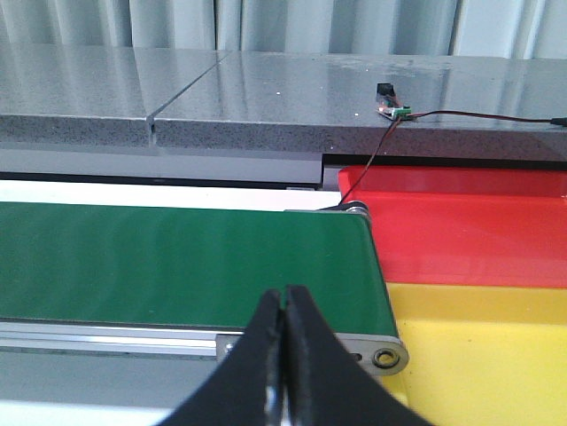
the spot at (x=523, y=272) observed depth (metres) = 0.440
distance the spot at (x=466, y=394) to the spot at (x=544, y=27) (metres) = 1.048
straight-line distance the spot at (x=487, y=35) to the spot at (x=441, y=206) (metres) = 0.734
